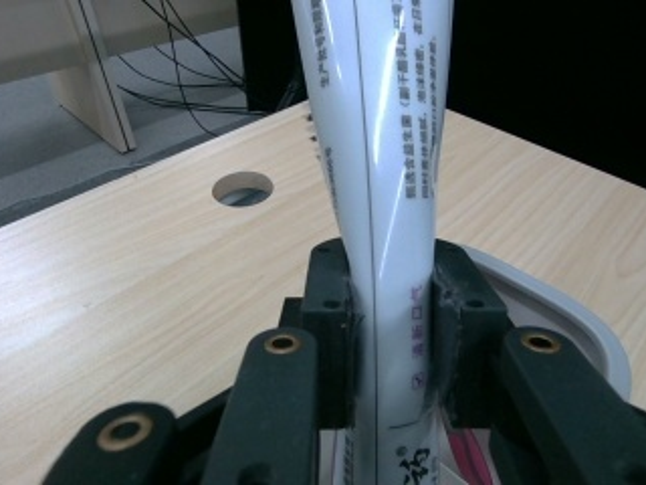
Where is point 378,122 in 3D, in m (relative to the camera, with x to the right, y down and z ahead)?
(0.011, -0.023, 0.082)

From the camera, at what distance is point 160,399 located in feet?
0.758

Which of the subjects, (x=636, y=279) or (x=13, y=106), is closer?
(x=636, y=279)

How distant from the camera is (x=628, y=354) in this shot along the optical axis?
0.249m

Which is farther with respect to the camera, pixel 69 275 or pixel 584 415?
pixel 69 275

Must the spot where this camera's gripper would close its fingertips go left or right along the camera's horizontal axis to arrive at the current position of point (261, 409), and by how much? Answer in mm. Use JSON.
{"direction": "left", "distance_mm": 24}

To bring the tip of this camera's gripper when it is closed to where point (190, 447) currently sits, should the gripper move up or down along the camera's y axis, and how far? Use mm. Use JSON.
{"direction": "down", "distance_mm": 23}

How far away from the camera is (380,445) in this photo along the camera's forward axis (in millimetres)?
87

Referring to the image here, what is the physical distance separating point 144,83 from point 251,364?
2114 mm

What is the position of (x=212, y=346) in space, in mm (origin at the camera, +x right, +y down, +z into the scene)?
(-63, 60, 255)

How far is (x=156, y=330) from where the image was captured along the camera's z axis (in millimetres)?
263

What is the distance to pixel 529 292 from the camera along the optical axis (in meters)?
0.136

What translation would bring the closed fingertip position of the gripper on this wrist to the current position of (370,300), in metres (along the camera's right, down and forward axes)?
(-0.007, 0.004, -0.026)

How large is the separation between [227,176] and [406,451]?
1.068 ft

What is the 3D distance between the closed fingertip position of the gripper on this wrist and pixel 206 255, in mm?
219

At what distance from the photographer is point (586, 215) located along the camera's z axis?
13.56 inches

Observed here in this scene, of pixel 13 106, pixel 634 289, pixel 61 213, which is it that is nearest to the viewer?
pixel 634 289

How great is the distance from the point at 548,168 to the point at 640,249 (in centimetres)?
11.2

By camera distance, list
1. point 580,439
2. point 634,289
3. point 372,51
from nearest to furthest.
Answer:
point 580,439 → point 372,51 → point 634,289

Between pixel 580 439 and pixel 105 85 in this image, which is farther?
pixel 105 85

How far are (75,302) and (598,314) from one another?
331mm

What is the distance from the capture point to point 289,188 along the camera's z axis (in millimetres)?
369

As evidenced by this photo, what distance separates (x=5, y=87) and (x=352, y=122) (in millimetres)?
2386

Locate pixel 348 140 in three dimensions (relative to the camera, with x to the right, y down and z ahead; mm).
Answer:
(5, -20, 85)

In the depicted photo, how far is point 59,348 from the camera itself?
254 mm

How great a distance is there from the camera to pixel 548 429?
5.2cm
